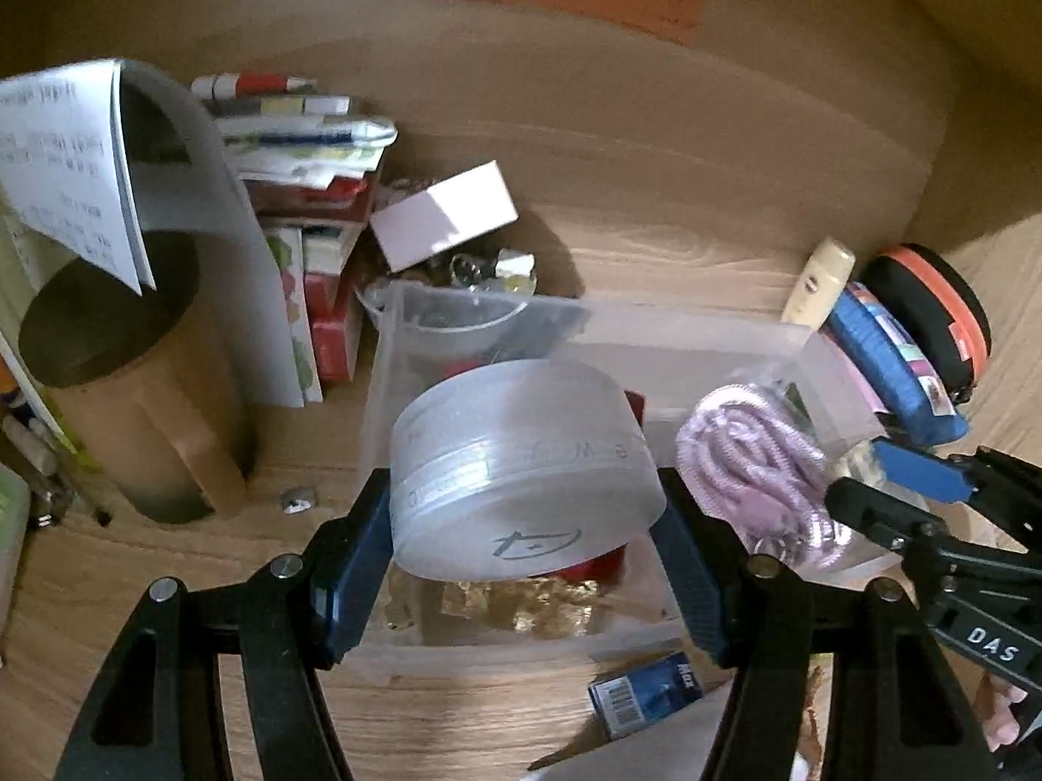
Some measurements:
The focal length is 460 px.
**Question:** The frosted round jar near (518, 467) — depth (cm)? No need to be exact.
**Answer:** About 8 cm.

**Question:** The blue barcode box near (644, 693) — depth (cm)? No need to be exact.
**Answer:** About 15 cm.

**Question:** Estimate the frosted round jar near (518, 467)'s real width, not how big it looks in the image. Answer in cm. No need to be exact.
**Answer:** About 6 cm across.

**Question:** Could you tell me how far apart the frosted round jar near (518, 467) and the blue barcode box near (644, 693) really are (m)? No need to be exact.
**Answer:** About 0.14 m.

